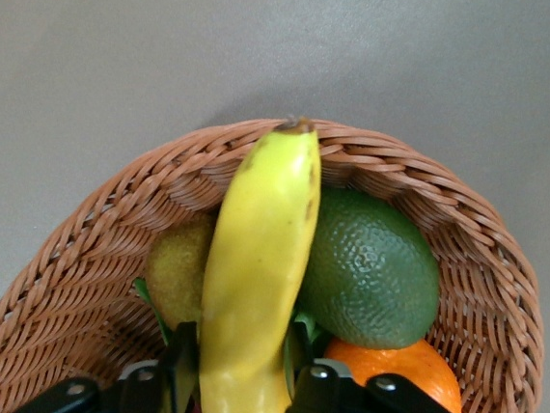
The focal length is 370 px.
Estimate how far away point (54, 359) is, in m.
0.215
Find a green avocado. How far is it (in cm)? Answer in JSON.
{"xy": [370, 265], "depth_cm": 15.2}
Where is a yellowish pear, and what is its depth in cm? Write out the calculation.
Pixel: (175, 265)
Edge pixels: (167, 326), (183, 224)
Size in pixels = √((183 − 167)² + (326 − 224)²) = 103 px
Actual size ≈ 5.1 cm
Depth = focal length × actual size / size in pixels = 370 × 5.1 / 103 = 18.3 cm
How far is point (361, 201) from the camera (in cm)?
16.2
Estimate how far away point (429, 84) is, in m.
0.209
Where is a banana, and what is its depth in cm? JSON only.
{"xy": [258, 241], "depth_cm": 12.7}
